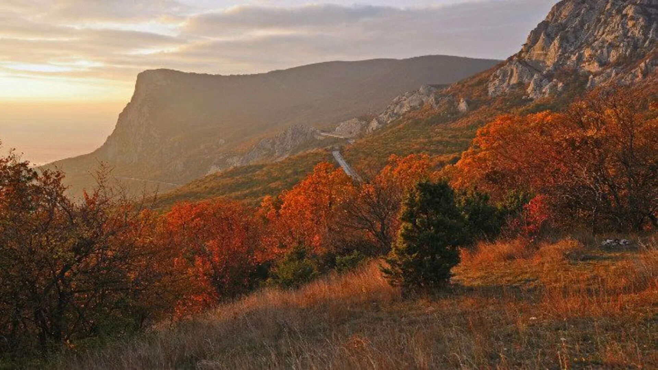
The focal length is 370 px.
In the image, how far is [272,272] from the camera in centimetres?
2616

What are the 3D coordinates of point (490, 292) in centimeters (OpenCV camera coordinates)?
(379, 252, 870)

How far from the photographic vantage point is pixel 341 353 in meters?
5.44

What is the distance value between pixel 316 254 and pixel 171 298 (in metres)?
14.2

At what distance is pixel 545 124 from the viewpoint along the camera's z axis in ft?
84.6

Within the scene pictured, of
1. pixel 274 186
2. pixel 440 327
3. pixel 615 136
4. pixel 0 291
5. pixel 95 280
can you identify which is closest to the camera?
pixel 440 327

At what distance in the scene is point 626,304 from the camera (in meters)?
6.23

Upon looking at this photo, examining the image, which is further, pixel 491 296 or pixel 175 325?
pixel 175 325

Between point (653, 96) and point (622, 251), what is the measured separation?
2088 inches

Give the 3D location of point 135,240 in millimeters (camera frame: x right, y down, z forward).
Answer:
(-5819, 1665, 11133)

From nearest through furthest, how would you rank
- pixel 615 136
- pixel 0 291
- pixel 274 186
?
pixel 0 291, pixel 615 136, pixel 274 186

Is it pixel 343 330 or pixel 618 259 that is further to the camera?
pixel 618 259

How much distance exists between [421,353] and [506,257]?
8.08m

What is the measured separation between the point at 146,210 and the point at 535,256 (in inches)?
557

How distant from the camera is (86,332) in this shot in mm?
9773

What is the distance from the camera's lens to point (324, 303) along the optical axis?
393 inches

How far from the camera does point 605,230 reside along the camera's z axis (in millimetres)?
13695

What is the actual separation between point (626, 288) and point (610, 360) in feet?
11.6

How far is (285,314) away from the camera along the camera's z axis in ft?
29.9

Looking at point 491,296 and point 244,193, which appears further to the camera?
point 244,193

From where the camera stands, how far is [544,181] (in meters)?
17.8

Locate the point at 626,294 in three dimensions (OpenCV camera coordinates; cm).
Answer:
(539, 199, 671)

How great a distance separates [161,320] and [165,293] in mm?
1298
